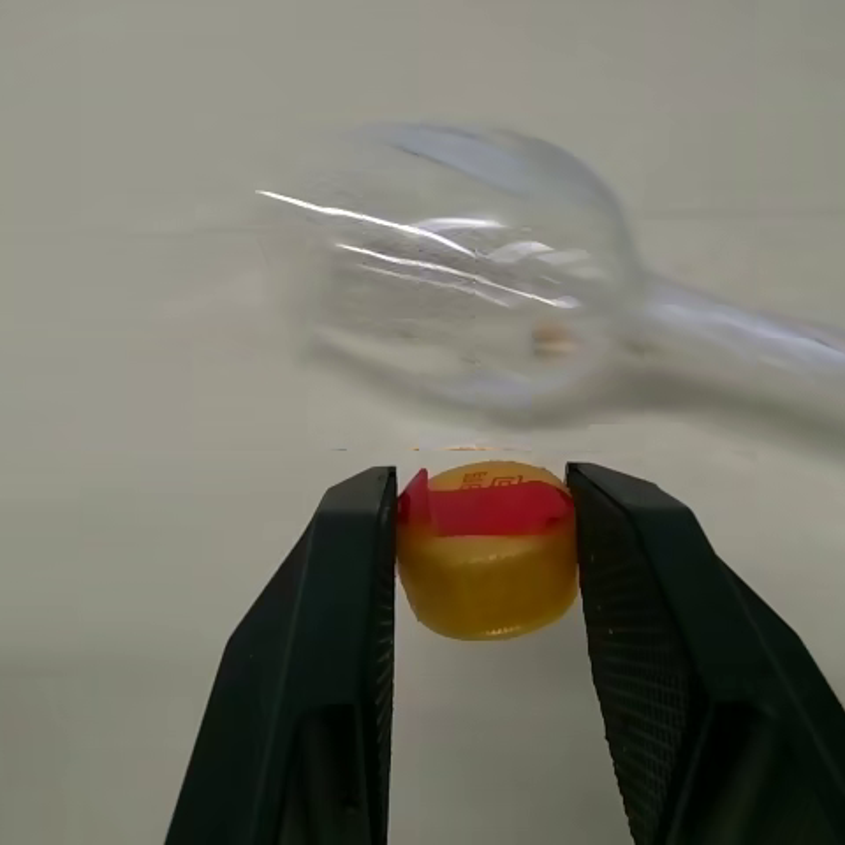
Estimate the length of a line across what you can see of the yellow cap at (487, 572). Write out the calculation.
Actual size ~ 2.4 cm
Edges: (483, 462), (490, 639)
Size in the image = sqrt((490 - 483)**2 + (639 - 462)**2) = 177 px
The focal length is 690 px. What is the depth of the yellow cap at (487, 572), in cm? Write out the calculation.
Distance from the camera = focal length * actual size / size in the image = 690 * 2.4 / 177 = 9.4 cm
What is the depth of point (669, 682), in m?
0.06
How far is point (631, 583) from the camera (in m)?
0.07
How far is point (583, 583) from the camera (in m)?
0.09
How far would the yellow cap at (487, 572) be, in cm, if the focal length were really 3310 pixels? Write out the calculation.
Distance from the camera = focal length * actual size / size in the image = 3310 * 2.4 / 177 = 44.9 cm
